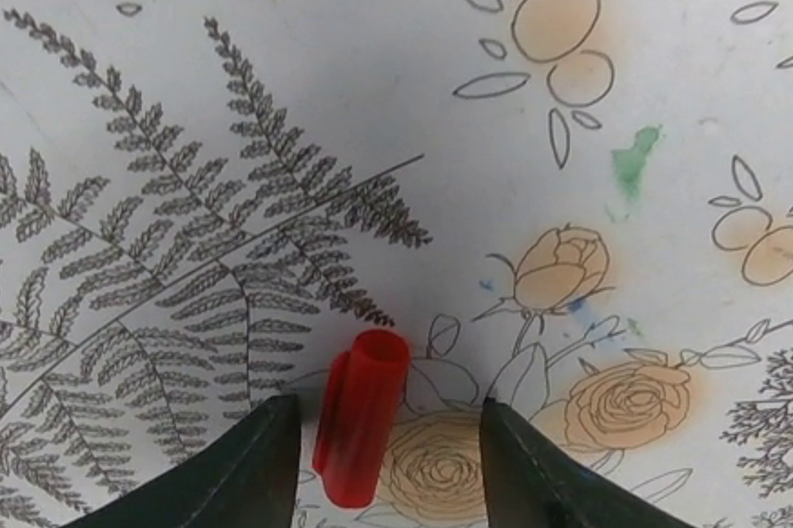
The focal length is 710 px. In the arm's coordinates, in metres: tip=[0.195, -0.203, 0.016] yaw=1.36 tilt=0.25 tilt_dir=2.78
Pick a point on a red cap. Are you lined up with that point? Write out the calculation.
Red cap: pixel (367, 376)
Going straight down, the gripper lands at: (389, 415)
Gap right in the picture ≈ -0.005 m
Gap up in the picture ≈ 0.016 m
Picture right, in the arm's axes = (cos(yaw), sin(yaw)) = (cos(1.36), sin(1.36)) = (0.209, 0.978)
Picture up, in the arm's axes = (-sin(yaw), cos(yaw)) = (-0.978, 0.209)
Move = gap right * picture right + gap up * picture up = -0.005 * (0.209, 0.978) + 0.016 * (-0.978, 0.209) = (-0.017, -0.002) m
Goal = tip + move = (0.195, -0.203) + (-0.017, -0.002) = (0.178, -0.205) m
Distance to move = sqrt((-0.017)^2 + (-0.002)^2) = 0.017 m
Lined up (within 0.02 m)? 0.017 < 0.02, so yes
